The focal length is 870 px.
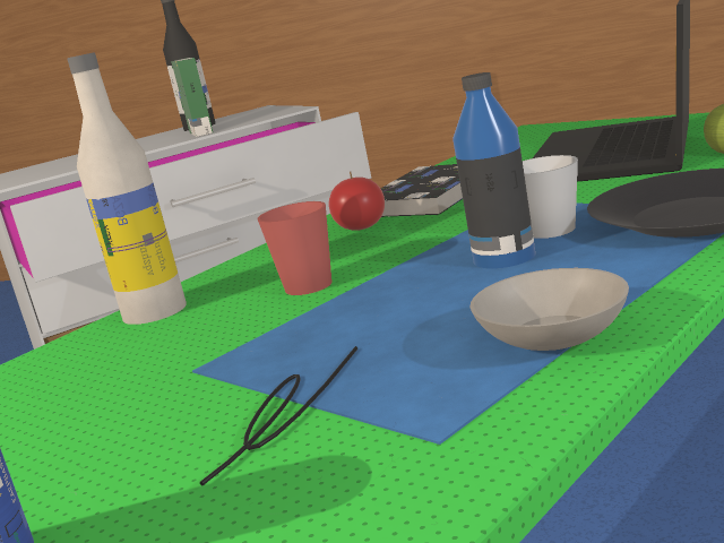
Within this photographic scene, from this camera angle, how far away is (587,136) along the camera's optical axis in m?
1.442

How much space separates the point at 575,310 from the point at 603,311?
0.298 feet

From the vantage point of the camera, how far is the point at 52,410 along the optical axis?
31.68 inches

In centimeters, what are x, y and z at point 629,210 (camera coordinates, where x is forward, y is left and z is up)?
(100.6, -30.8, 7.0)

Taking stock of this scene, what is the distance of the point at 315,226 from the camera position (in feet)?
3.141

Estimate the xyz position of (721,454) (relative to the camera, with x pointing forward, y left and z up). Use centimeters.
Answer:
(167.5, -68.9, -35.1)

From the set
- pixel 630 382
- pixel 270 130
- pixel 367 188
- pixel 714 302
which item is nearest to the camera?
pixel 630 382

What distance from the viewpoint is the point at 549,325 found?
0.664 meters

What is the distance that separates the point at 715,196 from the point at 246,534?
2.327ft

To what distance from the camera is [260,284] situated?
3.452ft

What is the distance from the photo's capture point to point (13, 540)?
1.801ft

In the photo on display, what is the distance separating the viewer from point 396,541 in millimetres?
509

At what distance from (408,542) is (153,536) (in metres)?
0.174

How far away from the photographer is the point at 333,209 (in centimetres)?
118.2

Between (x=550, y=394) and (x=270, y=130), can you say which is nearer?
(x=550, y=394)

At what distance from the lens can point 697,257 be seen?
84.8cm

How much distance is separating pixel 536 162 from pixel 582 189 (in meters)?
0.168

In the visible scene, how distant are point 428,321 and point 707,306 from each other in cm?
24.6

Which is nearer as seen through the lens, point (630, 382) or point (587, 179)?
point (630, 382)

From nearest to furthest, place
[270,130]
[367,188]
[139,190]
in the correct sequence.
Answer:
[139,190] < [367,188] < [270,130]

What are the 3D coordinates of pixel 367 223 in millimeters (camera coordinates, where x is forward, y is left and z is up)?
(1180, -7, 65)

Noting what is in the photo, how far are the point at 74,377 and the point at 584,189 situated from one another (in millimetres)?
693
